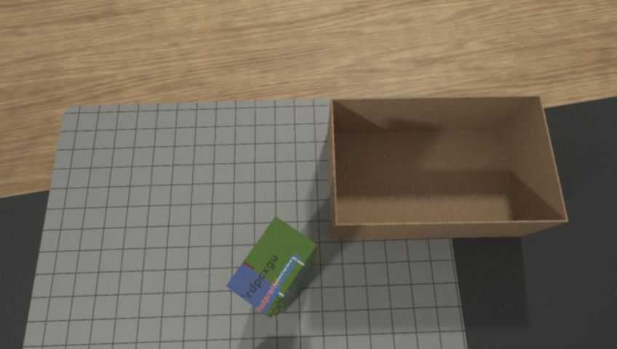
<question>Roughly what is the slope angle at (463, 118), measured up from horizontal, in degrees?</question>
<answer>90°</answer>
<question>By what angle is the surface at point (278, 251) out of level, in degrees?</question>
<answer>0°</answer>
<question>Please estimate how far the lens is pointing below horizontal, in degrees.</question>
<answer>72°</answer>
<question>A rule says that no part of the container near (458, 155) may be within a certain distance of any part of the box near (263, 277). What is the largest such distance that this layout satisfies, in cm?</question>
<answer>4.0 cm</answer>
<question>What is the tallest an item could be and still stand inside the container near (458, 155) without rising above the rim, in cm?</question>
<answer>9.9 cm</answer>
